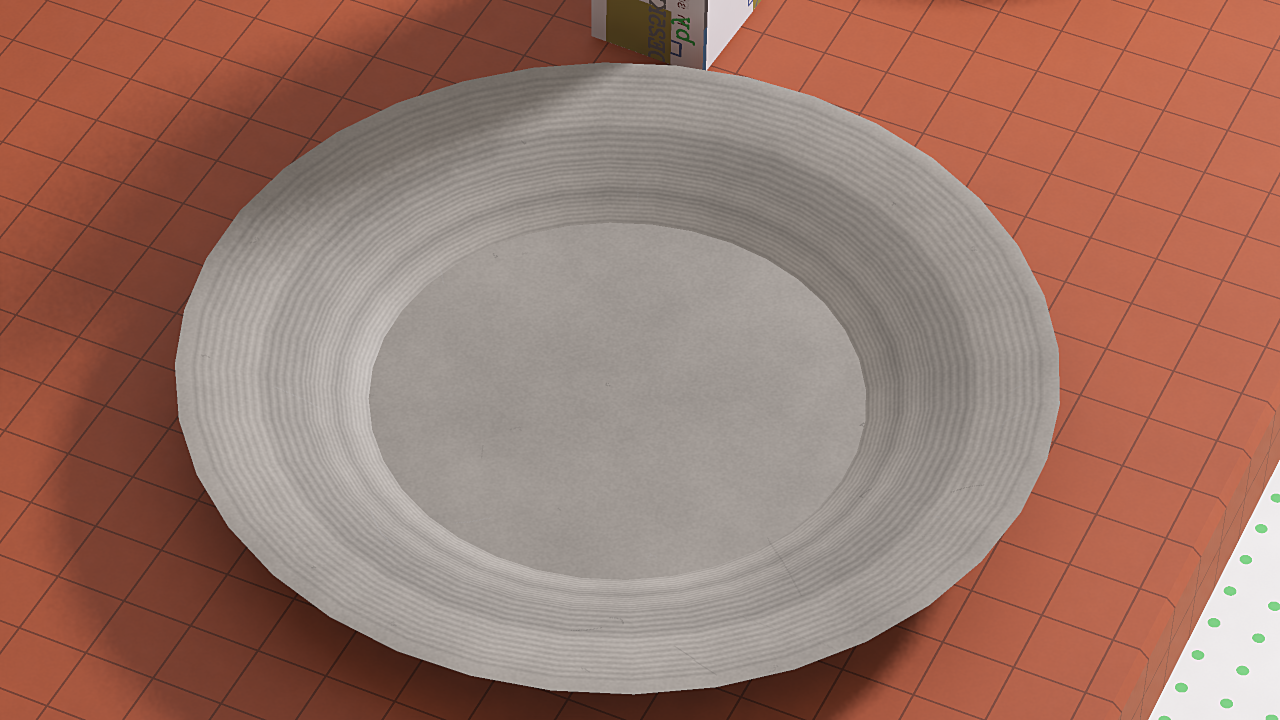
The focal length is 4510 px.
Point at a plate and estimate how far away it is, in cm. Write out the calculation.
Position in the image: (617, 378)
Endpoints: (176, 378), (1058, 378)
Span in pixels = 1058 - 176 = 882 px
Actual span ≈ 18.3 cm
Distance = focal length × actual span / span in pixels = 4510 × 18.3 / 882 = 93.6 cm
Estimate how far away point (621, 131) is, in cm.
99.5
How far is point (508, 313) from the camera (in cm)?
96.6
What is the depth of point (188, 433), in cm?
92.4
